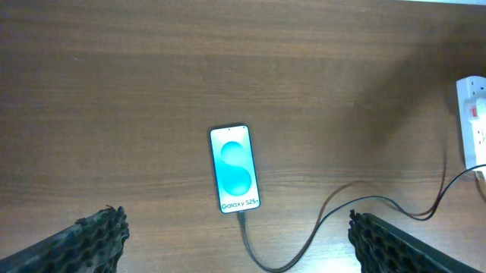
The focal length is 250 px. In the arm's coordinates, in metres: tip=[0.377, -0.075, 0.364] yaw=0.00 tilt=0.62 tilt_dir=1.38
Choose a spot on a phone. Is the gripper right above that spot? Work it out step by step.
Phone: pixel (237, 184)
Spot straight below the gripper: (215, 184)
Gap right in the image: about 0.041 m
Gap up in the image: about 0.000 m
Image right, in the arm's axes = (cos(yaw), sin(yaw)) = (cos(0.00), sin(0.00)) = (1.000, 0.000)
Image up, in the arm's axes = (-sin(yaw), cos(yaw)) = (0.000, 1.000)
Move = gap right * image right + gap up * image up = 0.041 * (1.000, 0.000) + 0.000 * (0.000, 1.000) = (0.041, 0.000) m
Target = tip + move = (0.377, -0.075) + (0.041, 0.000) = (0.418, -0.075) m
Length of the move = sqrt(0.041^2 + 0.000^2) = 0.041 m
Lined up (within 0.02 m)? 0.041 >= 0.02, so no
